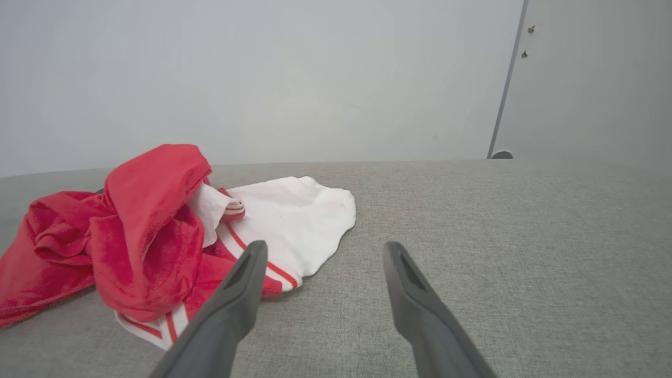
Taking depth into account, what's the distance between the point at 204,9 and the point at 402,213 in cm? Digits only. 47.9
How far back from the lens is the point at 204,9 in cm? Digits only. 48.8
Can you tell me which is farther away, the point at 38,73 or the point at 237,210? point at 38,73
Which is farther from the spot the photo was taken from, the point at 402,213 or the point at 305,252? point at 402,213
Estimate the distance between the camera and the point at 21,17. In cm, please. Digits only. 49.0
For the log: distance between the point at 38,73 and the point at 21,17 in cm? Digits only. 10.1
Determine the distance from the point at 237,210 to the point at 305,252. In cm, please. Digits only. 6.5
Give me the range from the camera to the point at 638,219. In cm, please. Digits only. 26.3
